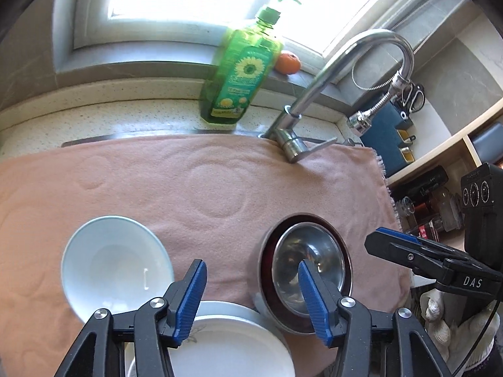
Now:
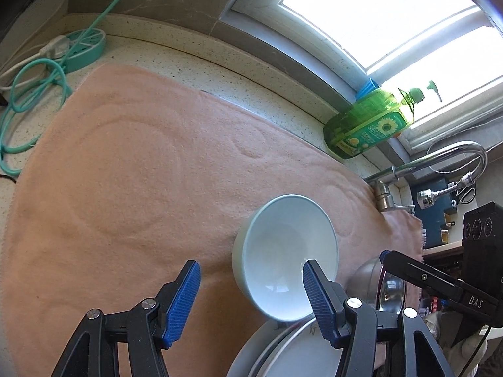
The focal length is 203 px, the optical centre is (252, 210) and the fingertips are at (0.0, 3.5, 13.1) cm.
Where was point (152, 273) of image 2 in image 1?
[54, 315]
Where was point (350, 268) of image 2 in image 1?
[250, 248]
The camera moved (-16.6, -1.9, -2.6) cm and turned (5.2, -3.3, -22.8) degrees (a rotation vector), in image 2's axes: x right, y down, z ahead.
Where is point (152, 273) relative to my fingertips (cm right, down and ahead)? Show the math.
Match in image 1: (54, 315)
Lens distortion: too large to triangulate
Depth by eye ≈ 15.3 cm
Right of the camera ≈ -8.7 cm
Down from the camera ≈ 5.5 cm
From the fingertips = (right, down, depth) − fingertips = (-8.7, 5.5, 15.3) − (0.0, 3.5, 13.1) = (-8.7, 2.0, 2.2) cm
Between the fingers? no
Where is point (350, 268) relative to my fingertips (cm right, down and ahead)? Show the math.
Match in image 1: (250, 248)
Lens distortion: too large to triangulate
Depth by eye ≈ 28.8 cm
Right of the camera ≈ 15.6 cm
Down from the camera ≈ 9.3 cm
From the fingertips = (right, down, depth) − fingertips = (15.6, 9.3, 28.8) − (0.0, 3.5, 13.1) = (15.6, 5.8, 15.7) cm
Between the fingers? no
